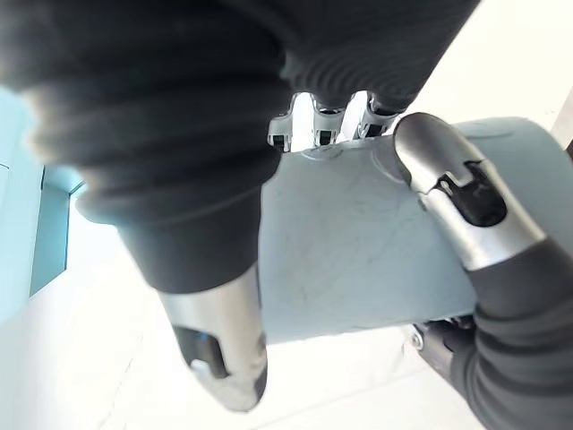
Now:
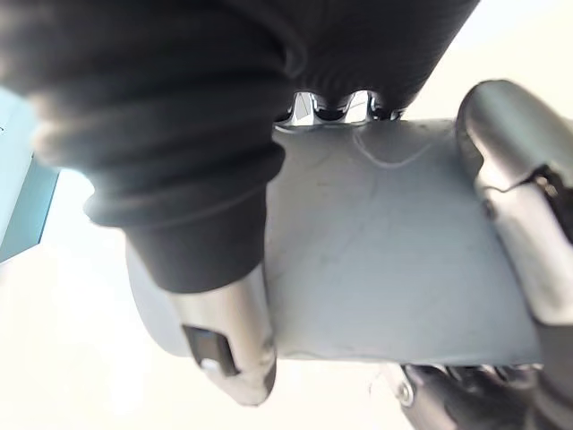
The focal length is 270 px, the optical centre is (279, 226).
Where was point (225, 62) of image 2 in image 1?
on the gripper
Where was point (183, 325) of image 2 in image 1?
on the gripper
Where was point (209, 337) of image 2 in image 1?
moved
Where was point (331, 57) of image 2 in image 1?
on the gripper
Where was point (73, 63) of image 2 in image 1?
on the gripper
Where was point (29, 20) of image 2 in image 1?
on the gripper
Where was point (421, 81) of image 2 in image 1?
on the gripper
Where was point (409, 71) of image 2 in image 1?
on the gripper
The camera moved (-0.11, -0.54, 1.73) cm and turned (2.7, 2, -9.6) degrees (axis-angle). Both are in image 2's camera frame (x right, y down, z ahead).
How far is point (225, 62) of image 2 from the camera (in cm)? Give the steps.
Match in image 1: it moves with the camera, so can't triangulate
Estimated depth ≈ 4.8 cm
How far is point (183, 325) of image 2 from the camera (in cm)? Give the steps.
Match in image 1: it moves with the camera, so can't triangulate
Estimated depth ≈ 7.3 cm
